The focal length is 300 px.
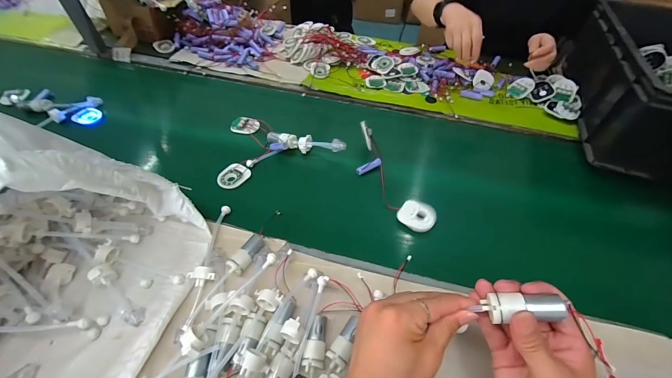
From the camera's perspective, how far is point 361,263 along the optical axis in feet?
1.447

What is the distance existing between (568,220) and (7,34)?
1.633 meters

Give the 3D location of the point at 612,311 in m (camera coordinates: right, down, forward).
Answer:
(0.645, 0.285, 0.696)

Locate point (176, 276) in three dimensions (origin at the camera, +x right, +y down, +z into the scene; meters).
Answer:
(-0.217, 0.119, 0.404)

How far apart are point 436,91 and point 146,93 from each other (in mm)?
870

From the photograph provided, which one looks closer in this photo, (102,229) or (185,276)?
(185,276)

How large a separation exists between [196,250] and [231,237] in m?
0.053

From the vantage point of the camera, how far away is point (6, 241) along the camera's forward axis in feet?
1.197

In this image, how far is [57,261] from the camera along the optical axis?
42.2 centimetres

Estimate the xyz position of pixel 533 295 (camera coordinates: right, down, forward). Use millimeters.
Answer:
(177, 96, 268)

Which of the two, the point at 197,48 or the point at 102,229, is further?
the point at 197,48

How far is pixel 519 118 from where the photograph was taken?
2.299 ft

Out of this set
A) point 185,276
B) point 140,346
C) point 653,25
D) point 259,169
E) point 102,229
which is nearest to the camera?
point 140,346

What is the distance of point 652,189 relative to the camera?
23.44 inches

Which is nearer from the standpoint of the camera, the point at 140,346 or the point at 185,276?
the point at 140,346

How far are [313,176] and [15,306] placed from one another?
1.557 ft

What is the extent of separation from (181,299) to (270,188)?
0.256 meters

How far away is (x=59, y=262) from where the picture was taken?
0.423m

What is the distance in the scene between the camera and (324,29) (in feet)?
2.930

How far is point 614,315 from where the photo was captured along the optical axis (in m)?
0.699

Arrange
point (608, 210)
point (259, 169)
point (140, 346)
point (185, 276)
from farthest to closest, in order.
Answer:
1. point (608, 210)
2. point (259, 169)
3. point (185, 276)
4. point (140, 346)

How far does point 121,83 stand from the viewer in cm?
93.5

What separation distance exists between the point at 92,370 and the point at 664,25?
1.365m
